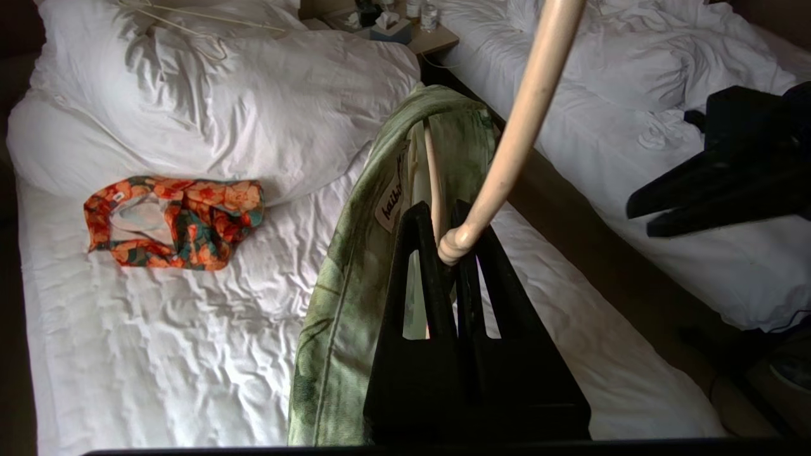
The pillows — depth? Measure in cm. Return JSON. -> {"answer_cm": 97.9}
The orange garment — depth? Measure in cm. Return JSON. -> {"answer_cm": 96.3}
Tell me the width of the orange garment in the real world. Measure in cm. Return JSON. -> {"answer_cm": 22.5}
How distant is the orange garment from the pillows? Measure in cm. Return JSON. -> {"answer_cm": 31.6}
